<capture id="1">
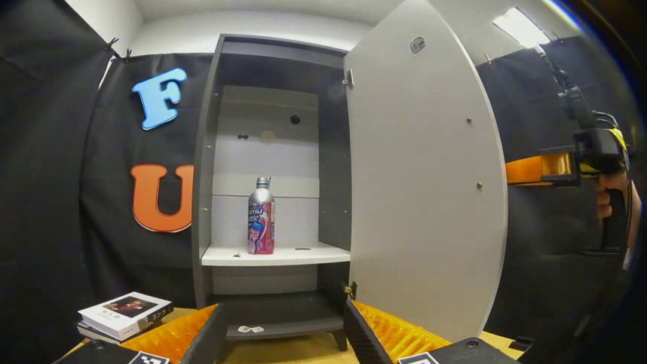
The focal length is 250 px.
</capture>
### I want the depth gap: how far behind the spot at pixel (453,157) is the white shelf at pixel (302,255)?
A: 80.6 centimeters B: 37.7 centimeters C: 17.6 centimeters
C

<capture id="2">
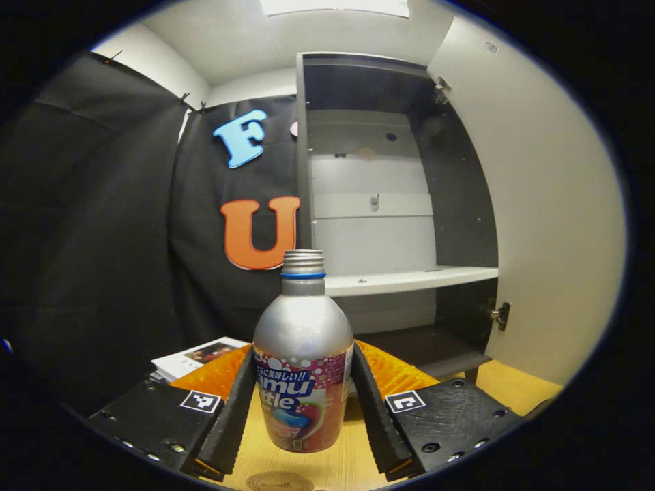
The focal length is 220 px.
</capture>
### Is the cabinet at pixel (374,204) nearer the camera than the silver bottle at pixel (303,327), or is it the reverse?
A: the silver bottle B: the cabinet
A

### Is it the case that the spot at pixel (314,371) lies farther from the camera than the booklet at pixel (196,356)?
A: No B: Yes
A

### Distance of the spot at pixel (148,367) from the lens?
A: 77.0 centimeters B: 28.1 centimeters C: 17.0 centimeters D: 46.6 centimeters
D

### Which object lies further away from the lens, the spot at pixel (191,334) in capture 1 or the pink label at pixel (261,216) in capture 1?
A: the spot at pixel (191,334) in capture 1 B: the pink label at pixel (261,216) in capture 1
B

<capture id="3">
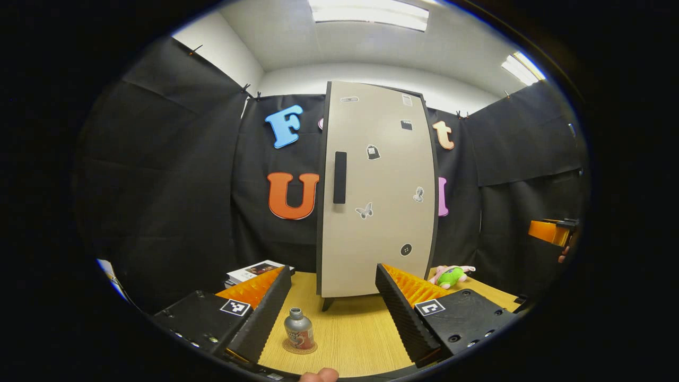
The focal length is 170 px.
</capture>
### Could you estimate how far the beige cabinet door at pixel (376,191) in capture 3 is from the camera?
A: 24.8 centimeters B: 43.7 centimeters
B

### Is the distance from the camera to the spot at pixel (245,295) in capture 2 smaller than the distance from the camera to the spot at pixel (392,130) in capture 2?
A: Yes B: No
B

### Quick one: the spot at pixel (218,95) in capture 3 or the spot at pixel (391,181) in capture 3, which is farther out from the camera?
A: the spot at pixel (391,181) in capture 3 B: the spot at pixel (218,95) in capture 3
B

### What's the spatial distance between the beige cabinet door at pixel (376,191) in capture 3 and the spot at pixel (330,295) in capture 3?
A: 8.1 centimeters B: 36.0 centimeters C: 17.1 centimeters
B

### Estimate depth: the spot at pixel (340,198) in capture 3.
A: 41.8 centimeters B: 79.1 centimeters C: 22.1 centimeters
A

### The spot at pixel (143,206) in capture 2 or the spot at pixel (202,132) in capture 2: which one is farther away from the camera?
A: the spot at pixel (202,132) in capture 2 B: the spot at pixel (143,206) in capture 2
A

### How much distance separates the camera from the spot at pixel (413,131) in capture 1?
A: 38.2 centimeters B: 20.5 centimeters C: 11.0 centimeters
A

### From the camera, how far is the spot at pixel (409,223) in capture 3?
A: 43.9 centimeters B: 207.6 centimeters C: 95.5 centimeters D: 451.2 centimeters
A

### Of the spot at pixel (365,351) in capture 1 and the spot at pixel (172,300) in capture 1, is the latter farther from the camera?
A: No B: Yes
B

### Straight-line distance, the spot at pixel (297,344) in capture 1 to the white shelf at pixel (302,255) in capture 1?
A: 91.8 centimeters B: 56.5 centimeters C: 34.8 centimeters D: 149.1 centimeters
C

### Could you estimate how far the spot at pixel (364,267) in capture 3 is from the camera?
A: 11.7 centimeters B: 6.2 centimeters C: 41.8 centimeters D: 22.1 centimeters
C

